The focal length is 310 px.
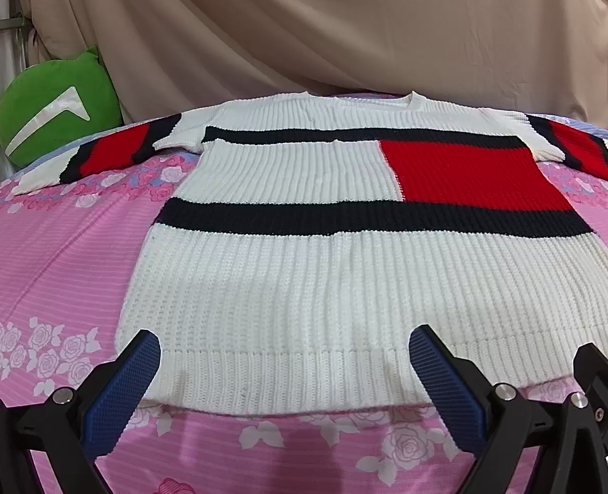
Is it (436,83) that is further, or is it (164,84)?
(164,84)

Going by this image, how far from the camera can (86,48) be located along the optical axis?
465 millimetres

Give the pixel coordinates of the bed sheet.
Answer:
[35,265]

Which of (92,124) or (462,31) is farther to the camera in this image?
(92,124)

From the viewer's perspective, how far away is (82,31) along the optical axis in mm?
427

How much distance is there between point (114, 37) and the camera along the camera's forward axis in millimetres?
450

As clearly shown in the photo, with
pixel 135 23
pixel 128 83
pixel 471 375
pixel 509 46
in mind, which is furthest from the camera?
pixel 128 83

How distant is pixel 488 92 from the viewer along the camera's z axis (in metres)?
0.45

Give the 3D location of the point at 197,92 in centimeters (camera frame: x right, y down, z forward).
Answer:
(-22.3, -33.0, 56.2)

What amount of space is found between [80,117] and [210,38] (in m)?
0.36

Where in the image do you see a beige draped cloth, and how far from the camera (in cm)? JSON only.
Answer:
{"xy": [333, 6], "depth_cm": 38.9}

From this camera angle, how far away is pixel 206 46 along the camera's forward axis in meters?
0.48

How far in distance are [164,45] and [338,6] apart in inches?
13.76

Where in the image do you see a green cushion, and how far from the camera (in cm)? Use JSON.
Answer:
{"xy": [57, 108], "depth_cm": 47.9}

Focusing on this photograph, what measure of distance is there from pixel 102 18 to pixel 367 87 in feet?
1.96

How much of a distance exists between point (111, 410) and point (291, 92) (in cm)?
61.9

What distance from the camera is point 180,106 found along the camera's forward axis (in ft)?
1.93

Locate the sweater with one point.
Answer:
(308, 285)

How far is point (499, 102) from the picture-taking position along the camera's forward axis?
46.0 cm

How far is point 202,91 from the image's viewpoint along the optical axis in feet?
1.84

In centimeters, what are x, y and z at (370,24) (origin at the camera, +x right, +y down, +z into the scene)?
(12.0, -37.1, 40.5)
